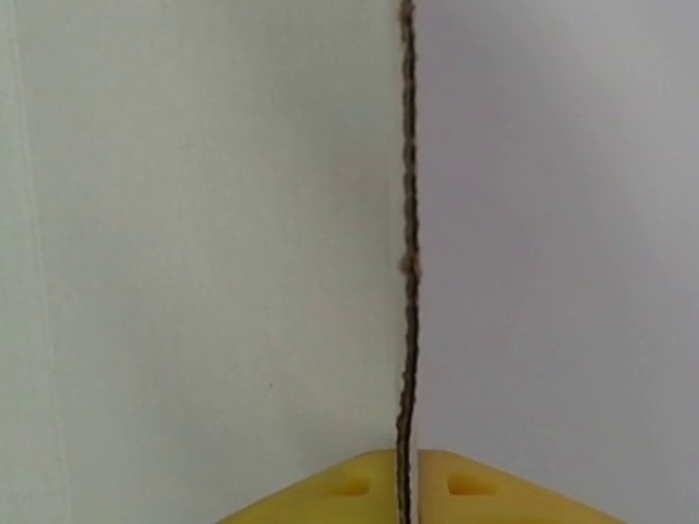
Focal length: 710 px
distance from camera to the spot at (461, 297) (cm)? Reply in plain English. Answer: I'd say 27.3 centimeters.
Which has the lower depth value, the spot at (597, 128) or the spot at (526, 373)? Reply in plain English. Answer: The spot at (526, 373), by the look of it.
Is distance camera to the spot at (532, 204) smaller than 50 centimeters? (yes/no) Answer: Yes
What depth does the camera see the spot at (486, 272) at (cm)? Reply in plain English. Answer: I'd estimate 28.1 centimeters.
